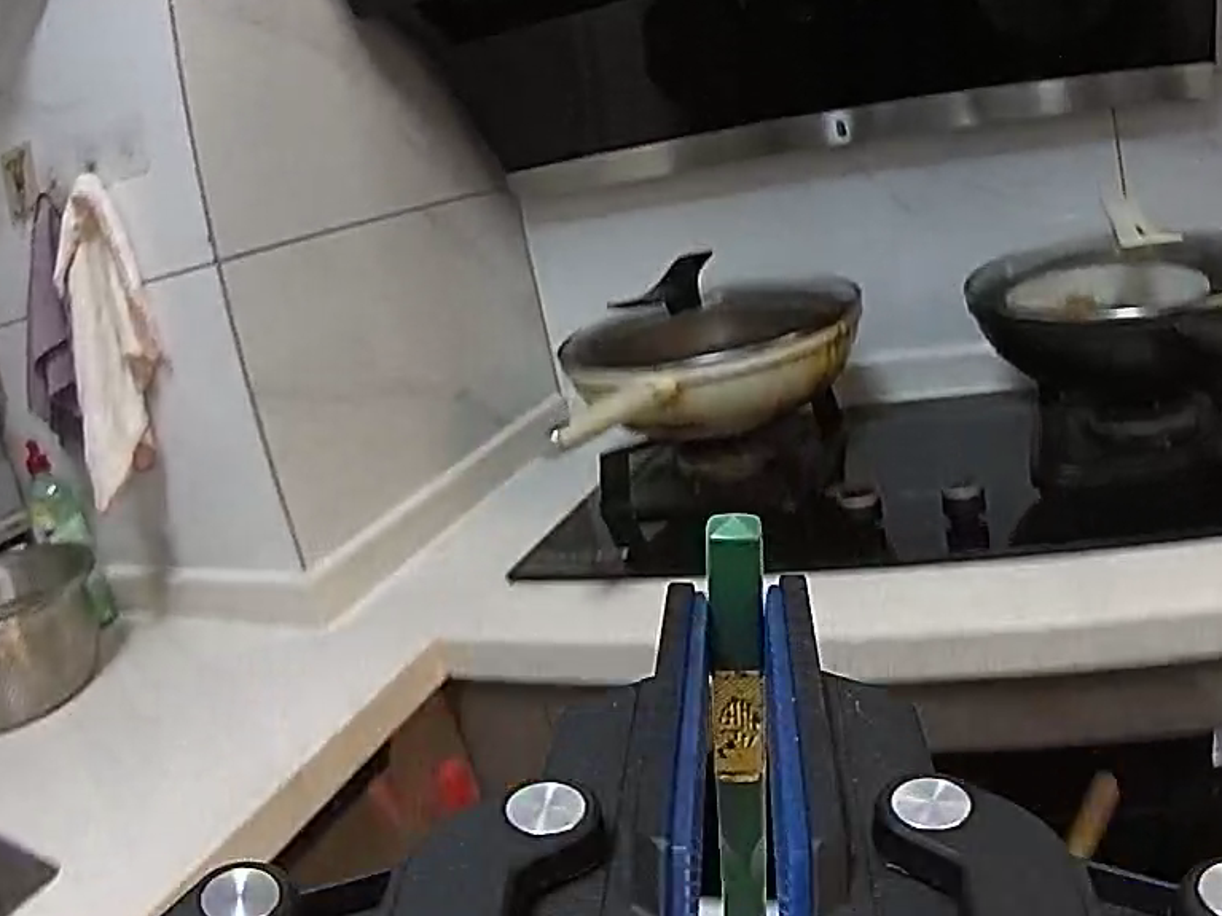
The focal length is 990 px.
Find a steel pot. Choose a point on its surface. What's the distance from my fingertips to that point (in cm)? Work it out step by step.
Where the fingertips would meet: at (749, 645), depth ≈ 12.9 cm
Steel pot: at (676, 368), depth ≈ 90.4 cm
Ahead = object depth − fingertip depth = 90.4 − 12.9 = 77.5 cm
Right of the fingertips ≈ -6.0 cm
Down from the fingertips ≈ -4.0 cm
Total distance = √(ahead² + right² + down²) = √(77.5² + (-6.0)² + (-4.0)²) = 77.8 cm
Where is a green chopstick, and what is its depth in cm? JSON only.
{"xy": [738, 728], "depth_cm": 11.9}
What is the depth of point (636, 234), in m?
1.30
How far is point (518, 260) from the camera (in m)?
1.32
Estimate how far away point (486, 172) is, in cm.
125.5
